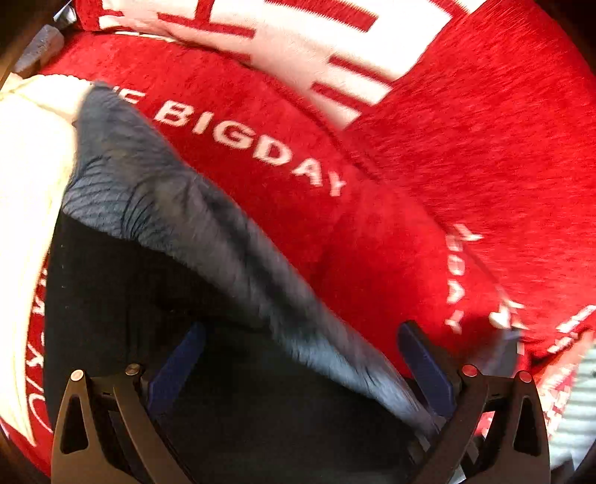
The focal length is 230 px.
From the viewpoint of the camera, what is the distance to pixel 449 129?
170 millimetres

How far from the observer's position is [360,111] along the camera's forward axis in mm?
203

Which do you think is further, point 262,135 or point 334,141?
point 334,141

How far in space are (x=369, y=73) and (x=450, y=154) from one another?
118 mm

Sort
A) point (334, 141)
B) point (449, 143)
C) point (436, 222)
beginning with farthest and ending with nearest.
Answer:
1. point (436, 222)
2. point (334, 141)
3. point (449, 143)

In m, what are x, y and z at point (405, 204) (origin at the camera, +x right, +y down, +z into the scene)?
(0.139, -0.065, 0.275)

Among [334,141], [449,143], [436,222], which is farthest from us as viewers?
[436,222]

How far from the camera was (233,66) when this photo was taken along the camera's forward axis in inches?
7.51

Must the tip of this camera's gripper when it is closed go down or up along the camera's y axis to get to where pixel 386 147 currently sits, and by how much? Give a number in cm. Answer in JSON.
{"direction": "up", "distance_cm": 15.5}

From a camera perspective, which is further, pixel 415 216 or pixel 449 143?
pixel 415 216

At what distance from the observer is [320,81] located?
0.19 metres

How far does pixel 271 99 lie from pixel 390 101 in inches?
5.05

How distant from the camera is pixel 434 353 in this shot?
0.08 m

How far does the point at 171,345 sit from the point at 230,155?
161 millimetres

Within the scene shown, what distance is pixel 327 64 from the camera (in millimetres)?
163

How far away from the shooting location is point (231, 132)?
0.607 feet

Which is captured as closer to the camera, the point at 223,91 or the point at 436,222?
the point at 223,91

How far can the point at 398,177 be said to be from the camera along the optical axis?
0.25m

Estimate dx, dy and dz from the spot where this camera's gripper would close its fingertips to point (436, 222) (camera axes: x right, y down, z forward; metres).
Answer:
(0.191, -0.079, 0.149)

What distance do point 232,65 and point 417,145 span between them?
22.7 centimetres

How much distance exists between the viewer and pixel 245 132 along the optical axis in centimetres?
19.2

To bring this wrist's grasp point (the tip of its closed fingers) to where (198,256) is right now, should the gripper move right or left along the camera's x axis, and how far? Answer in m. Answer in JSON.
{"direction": "left", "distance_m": 0.058}

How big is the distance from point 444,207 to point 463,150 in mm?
89

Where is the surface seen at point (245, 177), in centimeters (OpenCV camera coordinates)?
(-4.7, -6.6, 18.7)

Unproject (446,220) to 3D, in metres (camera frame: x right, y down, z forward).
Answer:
(0.199, -0.046, 0.265)

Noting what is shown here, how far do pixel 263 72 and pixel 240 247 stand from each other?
0.21 m

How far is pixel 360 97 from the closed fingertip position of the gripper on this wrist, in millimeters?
211
